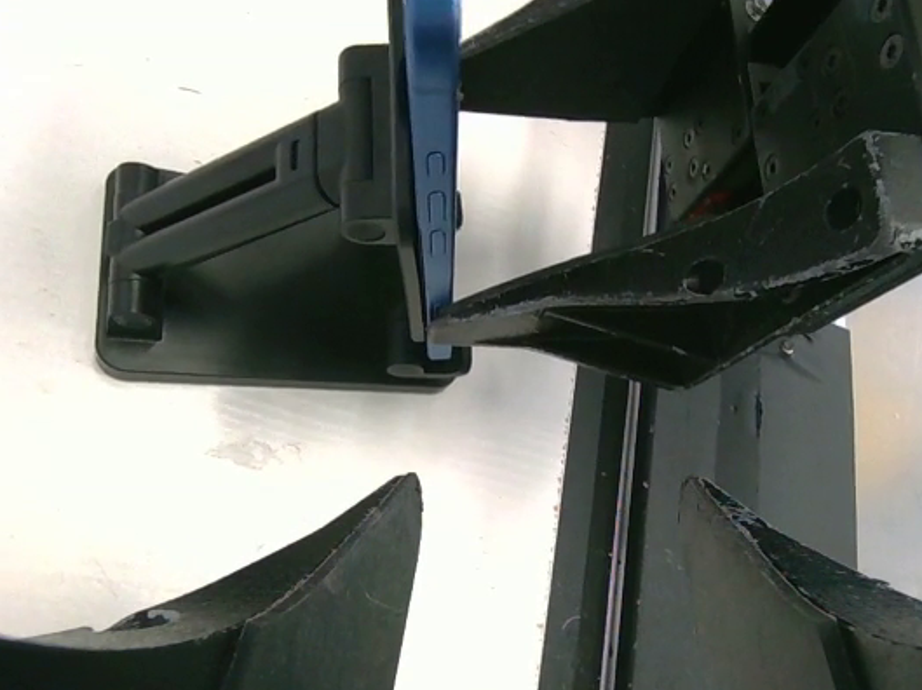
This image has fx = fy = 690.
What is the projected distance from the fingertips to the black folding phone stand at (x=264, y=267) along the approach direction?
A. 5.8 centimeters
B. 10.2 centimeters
B.
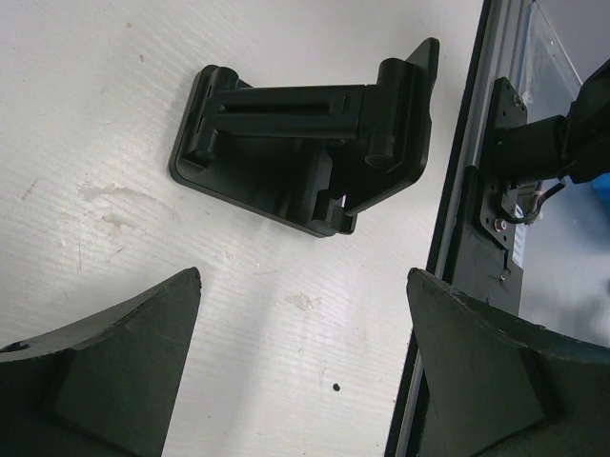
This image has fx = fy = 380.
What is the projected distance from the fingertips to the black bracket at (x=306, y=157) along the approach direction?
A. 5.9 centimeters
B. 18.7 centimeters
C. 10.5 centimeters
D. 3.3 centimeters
C.
